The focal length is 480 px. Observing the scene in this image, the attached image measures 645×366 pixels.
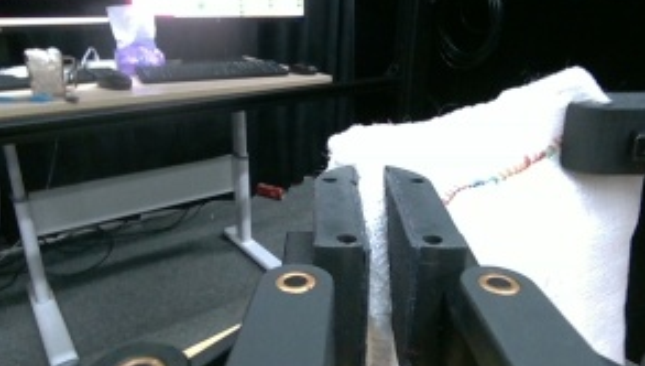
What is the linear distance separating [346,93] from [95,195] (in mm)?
897

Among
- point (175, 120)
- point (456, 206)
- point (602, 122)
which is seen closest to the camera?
point (456, 206)

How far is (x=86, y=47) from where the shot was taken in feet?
4.95

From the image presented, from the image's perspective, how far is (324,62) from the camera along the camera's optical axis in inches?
97.18

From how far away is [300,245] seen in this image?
8.8 cm

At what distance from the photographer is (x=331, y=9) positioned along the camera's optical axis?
2391 mm

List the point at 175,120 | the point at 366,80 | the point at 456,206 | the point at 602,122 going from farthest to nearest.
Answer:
the point at 366,80
the point at 175,120
the point at 602,122
the point at 456,206

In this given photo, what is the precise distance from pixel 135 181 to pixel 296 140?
3.314ft

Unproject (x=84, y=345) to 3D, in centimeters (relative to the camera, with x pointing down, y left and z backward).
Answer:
(47.2, 69.4, -138.7)

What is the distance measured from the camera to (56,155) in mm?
1698

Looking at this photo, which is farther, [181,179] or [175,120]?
[181,179]

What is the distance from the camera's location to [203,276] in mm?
1738

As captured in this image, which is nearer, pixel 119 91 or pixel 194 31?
pixel 119 91

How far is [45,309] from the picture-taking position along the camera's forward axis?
1465 mm

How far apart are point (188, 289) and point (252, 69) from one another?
787 mm

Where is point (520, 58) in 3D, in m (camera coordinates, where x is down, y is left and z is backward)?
(-0.340, -0.541, -1.302)

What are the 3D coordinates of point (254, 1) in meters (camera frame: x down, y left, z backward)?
(-0.623, 0.235, -1.635)

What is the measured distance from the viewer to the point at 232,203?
2.32 meters

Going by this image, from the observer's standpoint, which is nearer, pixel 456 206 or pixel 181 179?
pixel 456 206

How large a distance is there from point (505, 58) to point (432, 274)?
140.9 cm

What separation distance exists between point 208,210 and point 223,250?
38.8 centimetres

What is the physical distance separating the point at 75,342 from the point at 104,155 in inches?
28.29

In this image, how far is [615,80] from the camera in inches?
43.64
